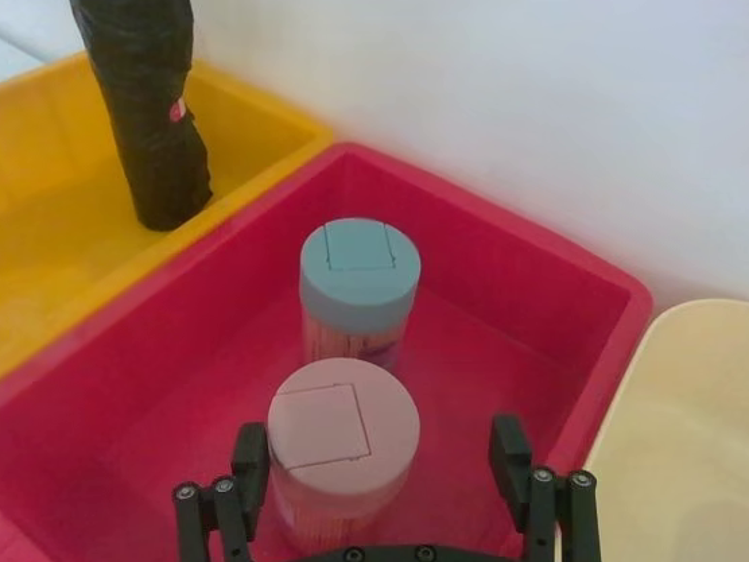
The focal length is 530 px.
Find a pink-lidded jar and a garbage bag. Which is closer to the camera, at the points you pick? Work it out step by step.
Pink-lidded jar: at (344, 421), depth ≈ 17.0 cm
Garbage bag: at (136, 37), depth ≈ 22.6 cm
Comparison: 17.0 < 22.6
Closer: pink-lidded jar
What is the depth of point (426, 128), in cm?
28.4
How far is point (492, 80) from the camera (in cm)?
24.8
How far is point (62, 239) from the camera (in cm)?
31.3
